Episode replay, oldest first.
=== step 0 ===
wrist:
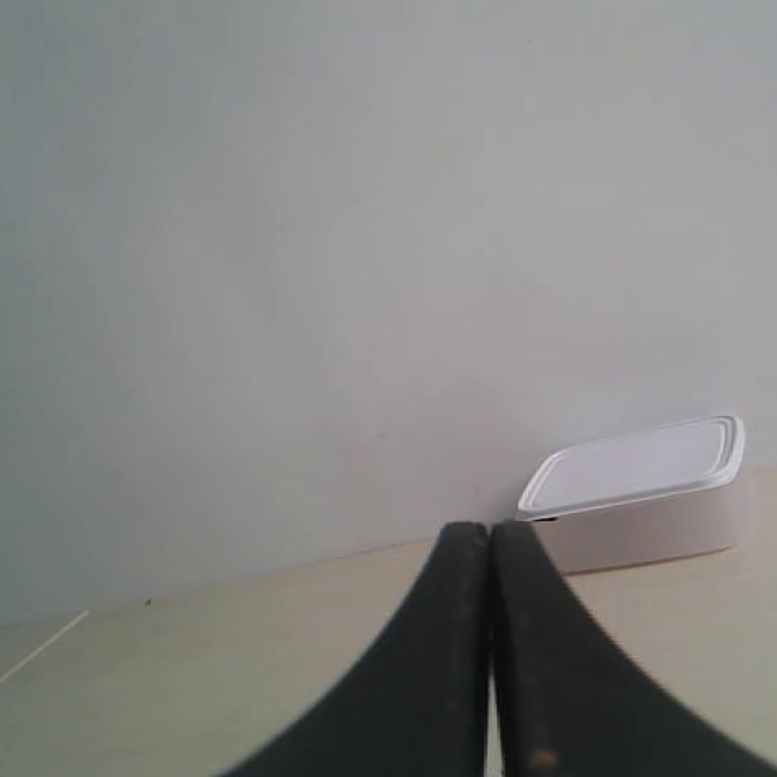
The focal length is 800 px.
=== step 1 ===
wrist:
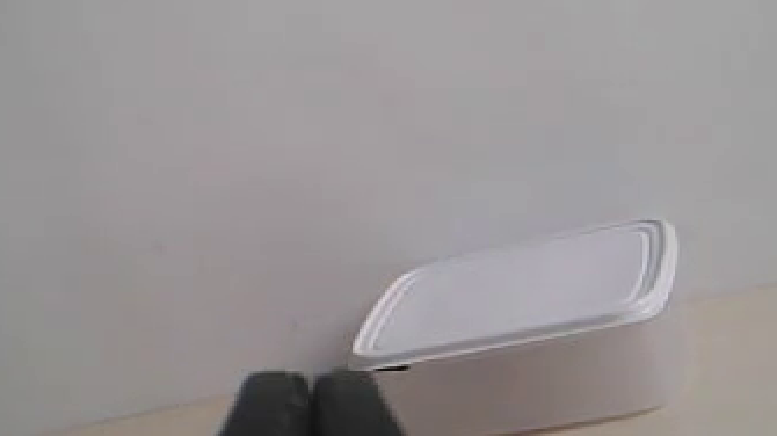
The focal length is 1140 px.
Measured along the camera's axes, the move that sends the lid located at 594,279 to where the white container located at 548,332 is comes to 1.4 inches to the left, 1.0 inches down and 1.5 inches back.
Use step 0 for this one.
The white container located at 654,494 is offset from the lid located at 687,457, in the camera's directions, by 1.4 inches to the left, 1.0 inches down and 1.5 inches back.
